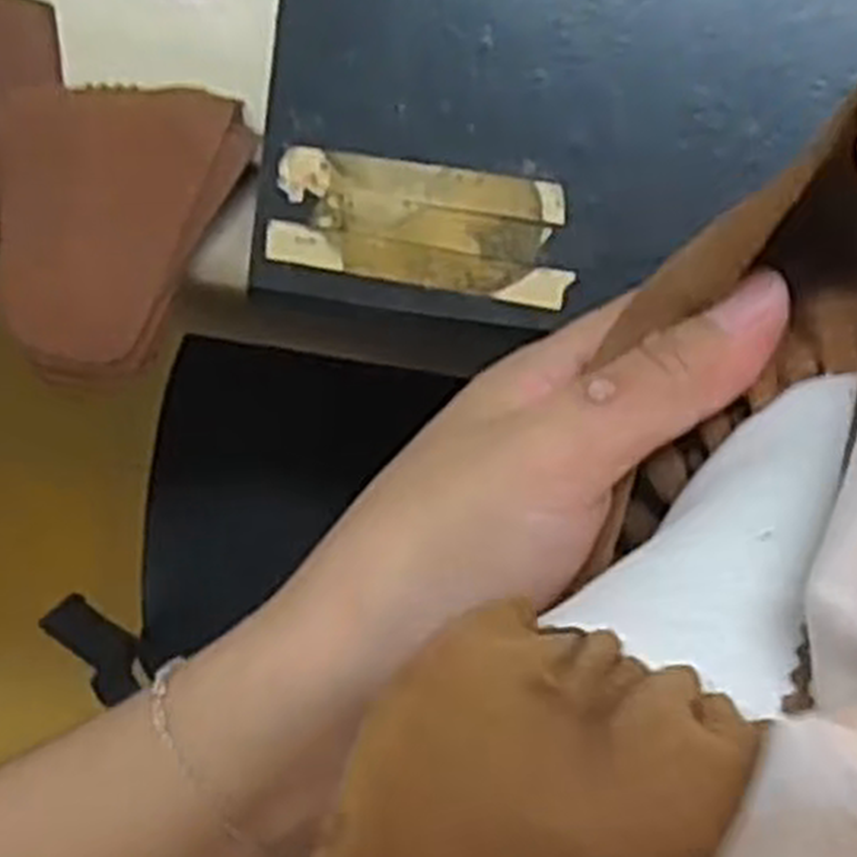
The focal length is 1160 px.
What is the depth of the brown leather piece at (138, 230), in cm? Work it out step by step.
Edges: (121, 88), (121, 371)
Actual size ≈ 8.1 cm
Size in pixels = 371 − 88 = 283 px
Distance from the camera = focal length × actual size / size in pixels = 1160 × 8.1 / 283 = 33.2 cm
